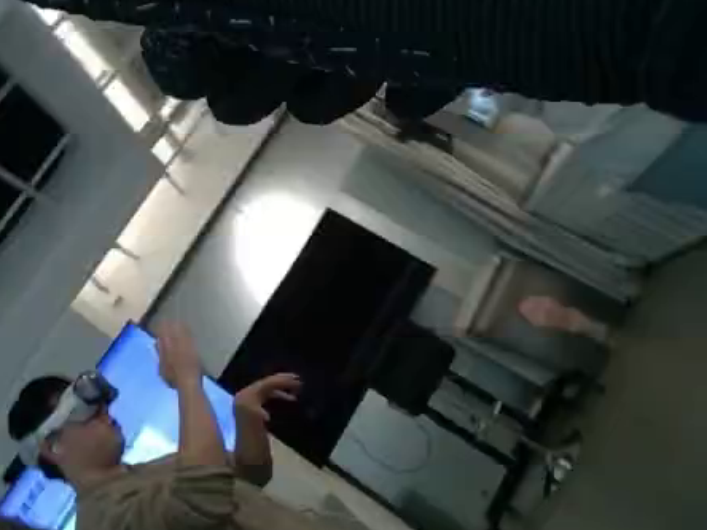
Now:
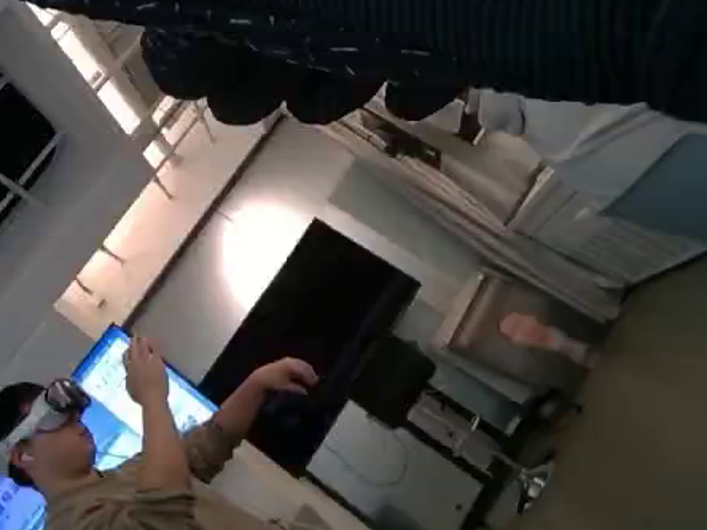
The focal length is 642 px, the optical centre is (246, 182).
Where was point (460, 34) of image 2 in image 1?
on the gripper
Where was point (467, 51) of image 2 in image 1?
on the gripper
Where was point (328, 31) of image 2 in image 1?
on the gripper
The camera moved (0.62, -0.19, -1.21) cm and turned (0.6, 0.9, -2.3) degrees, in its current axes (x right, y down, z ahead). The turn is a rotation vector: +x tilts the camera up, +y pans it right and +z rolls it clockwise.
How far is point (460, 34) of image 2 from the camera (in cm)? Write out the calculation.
Match in image 1: it moves with the camera, so can't triangulate
Estimated depth ~ 6.3 cm
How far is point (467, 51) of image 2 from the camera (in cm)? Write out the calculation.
Match in image 1: it moves with the camera, so can't triangulate
Estimated depth ~ 6.4 cm
